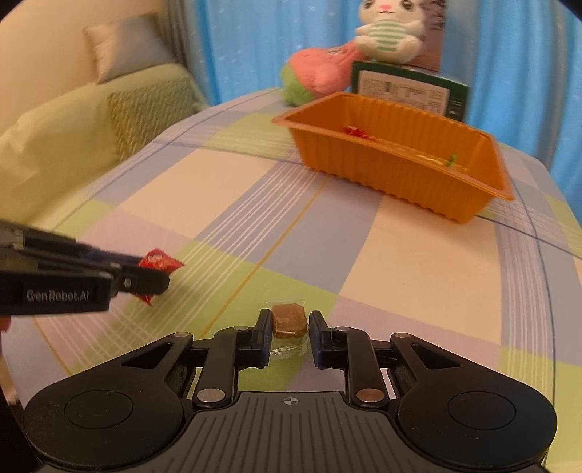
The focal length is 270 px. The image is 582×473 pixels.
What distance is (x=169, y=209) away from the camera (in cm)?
28.6

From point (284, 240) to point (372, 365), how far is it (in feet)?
0.603

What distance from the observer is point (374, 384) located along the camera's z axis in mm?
61

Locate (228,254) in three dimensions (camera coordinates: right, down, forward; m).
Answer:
(-0.054, 0.002, 0.236)

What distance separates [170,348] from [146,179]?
13.25 inches

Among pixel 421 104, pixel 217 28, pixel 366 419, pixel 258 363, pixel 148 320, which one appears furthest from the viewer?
pixel 217 28

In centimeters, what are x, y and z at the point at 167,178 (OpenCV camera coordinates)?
(-16.6, -9.9, 33.5)

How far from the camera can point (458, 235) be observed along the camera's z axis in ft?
0.812

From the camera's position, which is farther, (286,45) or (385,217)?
(286,45)

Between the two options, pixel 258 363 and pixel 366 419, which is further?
pixel 258 363

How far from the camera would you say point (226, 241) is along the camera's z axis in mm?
247

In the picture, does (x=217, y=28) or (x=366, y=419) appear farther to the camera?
(x=217, y=28)

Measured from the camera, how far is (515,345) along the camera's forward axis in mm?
156

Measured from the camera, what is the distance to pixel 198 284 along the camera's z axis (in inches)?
8.40

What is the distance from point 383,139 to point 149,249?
14.66 inches

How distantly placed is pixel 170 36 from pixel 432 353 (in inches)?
66.49

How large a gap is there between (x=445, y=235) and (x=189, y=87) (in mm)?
1310

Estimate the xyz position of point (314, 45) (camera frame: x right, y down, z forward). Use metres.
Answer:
(0.081, -0.676, 0.703)

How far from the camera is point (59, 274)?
8.2 centimetres

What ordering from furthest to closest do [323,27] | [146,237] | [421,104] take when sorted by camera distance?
[323,27] > [421,104] > [146,237]

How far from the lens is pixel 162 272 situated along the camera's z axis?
0.556 ft

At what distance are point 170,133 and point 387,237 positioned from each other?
43.8cm

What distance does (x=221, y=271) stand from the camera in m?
0.223
